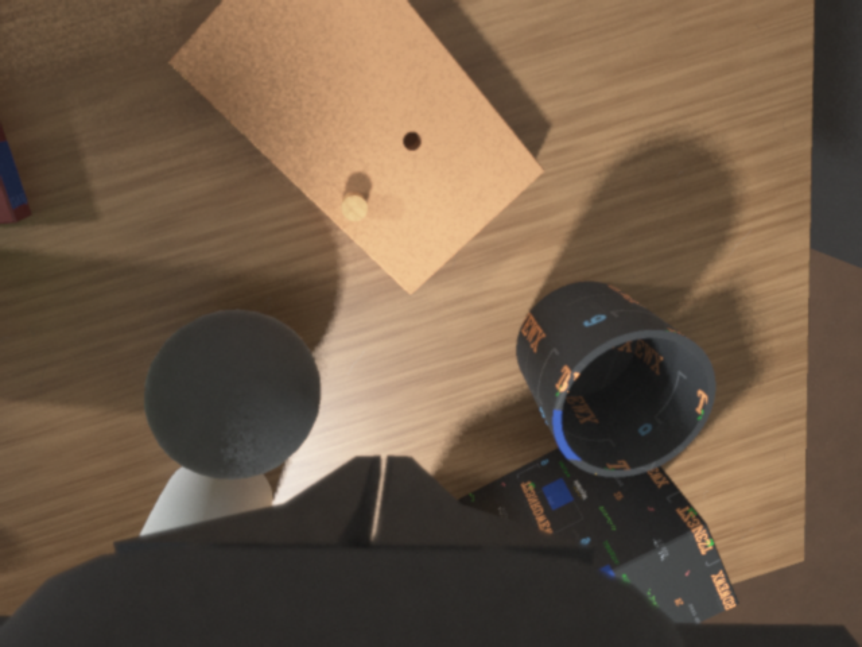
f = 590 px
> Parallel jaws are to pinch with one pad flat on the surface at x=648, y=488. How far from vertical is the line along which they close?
~90°
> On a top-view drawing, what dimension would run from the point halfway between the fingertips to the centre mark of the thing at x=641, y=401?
~116 millimeters
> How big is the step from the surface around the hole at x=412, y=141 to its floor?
~14 millimeters
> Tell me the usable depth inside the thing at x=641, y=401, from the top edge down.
~56 millimeters
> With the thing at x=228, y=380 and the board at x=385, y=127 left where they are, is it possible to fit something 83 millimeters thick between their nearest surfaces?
Nope
